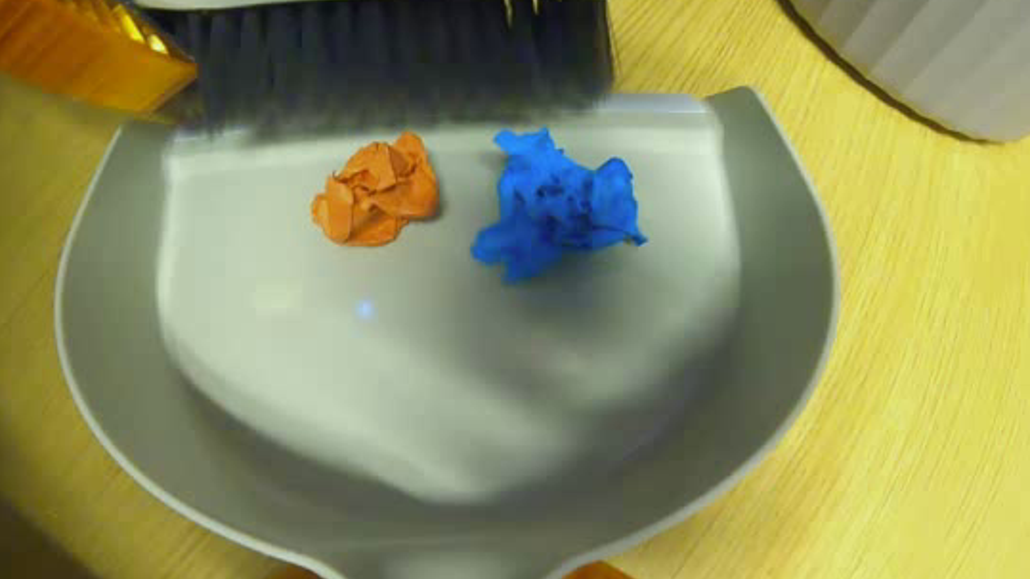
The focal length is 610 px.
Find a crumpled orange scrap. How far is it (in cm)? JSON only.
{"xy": [375, 190], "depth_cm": 18.6}
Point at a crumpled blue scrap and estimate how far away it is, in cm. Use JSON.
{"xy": [555, 203], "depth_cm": 17.9}
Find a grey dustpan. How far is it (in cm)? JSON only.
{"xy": [440, 377], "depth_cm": 17.7}
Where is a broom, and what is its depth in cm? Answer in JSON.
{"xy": [364, 25], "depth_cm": 16.4}
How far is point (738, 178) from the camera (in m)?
0.18
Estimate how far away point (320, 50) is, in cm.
16.5
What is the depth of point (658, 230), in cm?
18.7
